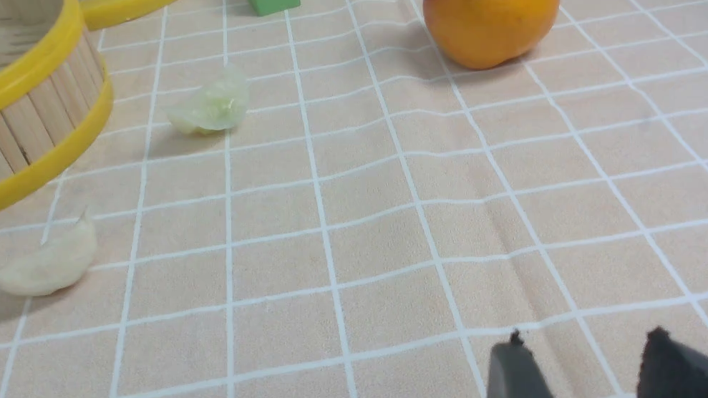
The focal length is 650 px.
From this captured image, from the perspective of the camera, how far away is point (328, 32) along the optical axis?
47.6 cm

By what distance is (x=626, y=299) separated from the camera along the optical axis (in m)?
0.27

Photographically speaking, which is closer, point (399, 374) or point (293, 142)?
point (399, 374)

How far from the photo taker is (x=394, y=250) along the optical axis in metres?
0.30

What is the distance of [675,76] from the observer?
0.39 metres

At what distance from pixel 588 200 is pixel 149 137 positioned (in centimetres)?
25.3

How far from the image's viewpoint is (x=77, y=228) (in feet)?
1.05

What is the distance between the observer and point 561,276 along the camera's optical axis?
0.28m

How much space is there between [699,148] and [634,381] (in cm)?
15.0

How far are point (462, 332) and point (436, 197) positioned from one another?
8.4 centimetres

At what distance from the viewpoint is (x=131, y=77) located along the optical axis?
0.46 m

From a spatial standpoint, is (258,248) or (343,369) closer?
(343,369)

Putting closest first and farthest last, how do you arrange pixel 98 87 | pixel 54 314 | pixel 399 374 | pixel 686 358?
1. pixel 686 358
2. pixel 399 374
3. pixel 54 314
4. pixel 98 87

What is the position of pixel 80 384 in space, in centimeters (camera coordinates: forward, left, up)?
(26.4, 11.4, -7.7)

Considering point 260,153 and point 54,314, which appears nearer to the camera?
point 54,314

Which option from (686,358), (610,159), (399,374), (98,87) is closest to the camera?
(686,358)

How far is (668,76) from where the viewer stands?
15.26 inches

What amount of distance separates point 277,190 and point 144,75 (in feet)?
0.57

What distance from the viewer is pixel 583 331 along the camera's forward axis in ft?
0.85

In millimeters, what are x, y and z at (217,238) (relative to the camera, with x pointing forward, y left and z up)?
(322, 69, -20)

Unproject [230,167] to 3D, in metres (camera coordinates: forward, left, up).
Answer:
(0.366, 0.070, 0.018)

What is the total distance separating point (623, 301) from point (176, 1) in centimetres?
42.9

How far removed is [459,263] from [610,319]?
2.58 inches
